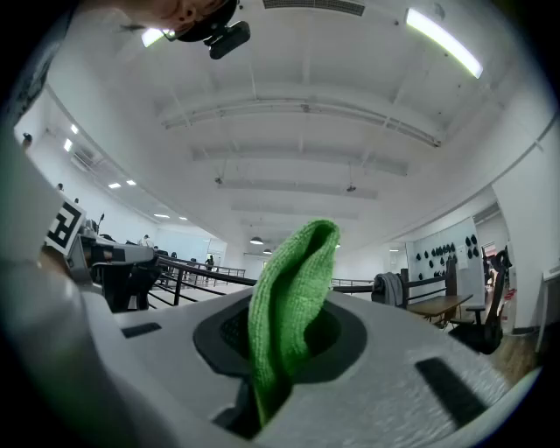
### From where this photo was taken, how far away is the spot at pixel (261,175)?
In this image, the depth of the spot at pixel (261,175) is roughly 3.6 meters.

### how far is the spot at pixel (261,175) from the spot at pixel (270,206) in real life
As the crow flies, the spot at pixel (270,206) to the spot at pixel (261,175) is 1.8 meters.

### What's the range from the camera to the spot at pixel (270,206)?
The spot at pixel (270,206) is at a depth of 5.2 meters.

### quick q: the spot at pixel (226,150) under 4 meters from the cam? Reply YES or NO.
YES

